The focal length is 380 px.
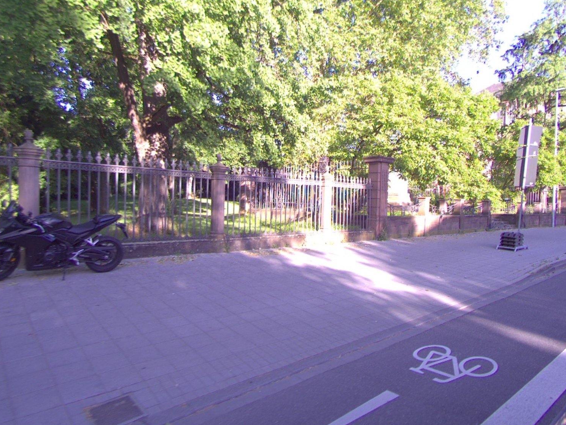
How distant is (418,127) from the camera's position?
13203mm

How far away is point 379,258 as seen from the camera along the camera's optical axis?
29.7 ft

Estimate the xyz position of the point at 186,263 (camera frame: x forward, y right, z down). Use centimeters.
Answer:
(727, -184, 94)

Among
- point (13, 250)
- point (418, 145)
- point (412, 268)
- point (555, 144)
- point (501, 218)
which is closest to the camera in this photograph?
point (13, 250)

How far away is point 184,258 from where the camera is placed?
25.0ft

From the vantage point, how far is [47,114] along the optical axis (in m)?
18.5

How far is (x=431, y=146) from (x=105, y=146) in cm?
1741

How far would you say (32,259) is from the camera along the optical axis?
18.2ft

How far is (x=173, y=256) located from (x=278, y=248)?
291 centimetres

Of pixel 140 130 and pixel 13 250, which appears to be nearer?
pixel 13 250

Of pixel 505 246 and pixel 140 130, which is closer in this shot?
pixel 140 130

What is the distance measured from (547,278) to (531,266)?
0.93 m

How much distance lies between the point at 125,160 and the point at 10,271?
8.93ft

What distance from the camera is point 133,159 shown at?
7.52 metres

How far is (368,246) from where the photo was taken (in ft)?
35.2

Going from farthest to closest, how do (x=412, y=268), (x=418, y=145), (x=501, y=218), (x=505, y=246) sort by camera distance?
1. (x=501, y=218)
2. (x=418, y=145)
3. (x=505, y=246)
4. (x=412, y=268)

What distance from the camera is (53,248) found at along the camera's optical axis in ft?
18.6

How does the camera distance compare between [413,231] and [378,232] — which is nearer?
[378,232]

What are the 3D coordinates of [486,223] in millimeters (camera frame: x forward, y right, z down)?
(18206, 9801, 495)

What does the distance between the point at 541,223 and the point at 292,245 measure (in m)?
20.7

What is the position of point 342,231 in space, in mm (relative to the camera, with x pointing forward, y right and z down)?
(11506, 1800, 552)

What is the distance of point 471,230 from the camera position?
17228 mm

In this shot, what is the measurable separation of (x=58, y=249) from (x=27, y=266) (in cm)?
47
